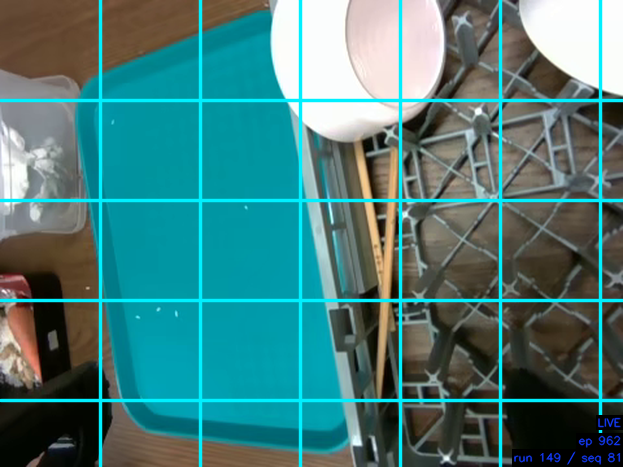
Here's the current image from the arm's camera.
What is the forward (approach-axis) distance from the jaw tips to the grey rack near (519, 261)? Approx. 207 millimetres
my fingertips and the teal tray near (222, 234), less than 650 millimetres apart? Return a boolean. True
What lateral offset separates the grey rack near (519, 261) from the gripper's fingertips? 158 millimetres right
